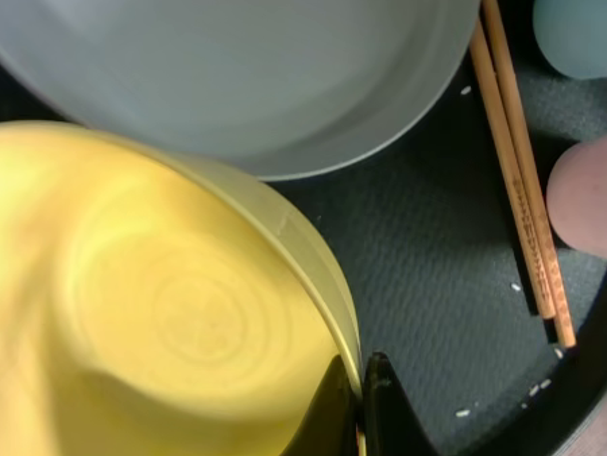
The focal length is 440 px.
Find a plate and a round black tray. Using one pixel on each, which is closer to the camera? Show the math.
Plate: pixel (231, 60), depth ≈ 16.8 cm
Round black tray: pixel (452, 302), depth ≈ 20.8 cm
Depths: 16.8 < 20.8
Closer to the camera: plate
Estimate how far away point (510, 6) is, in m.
0.211
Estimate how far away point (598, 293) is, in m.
0.240
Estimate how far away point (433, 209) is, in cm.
20.2
